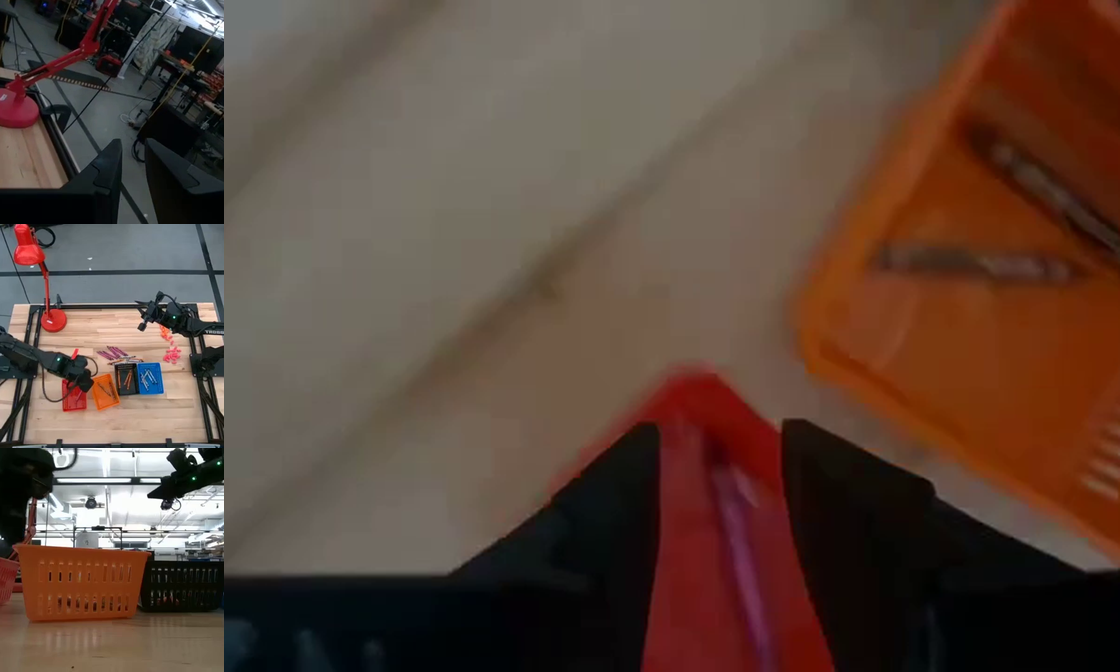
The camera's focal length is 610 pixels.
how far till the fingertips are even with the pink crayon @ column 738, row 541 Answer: Estimated 6.0 cm.
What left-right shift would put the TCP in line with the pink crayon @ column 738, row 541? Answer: Just about 1.0 cm to the right.
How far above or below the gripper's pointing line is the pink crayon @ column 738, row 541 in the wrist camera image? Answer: 6.9 cm down in the tool frame.
